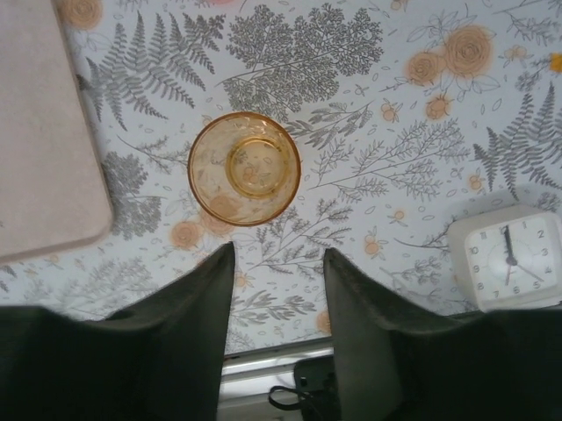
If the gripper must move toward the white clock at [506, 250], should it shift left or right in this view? Right.
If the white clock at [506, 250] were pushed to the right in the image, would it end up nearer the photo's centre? No.
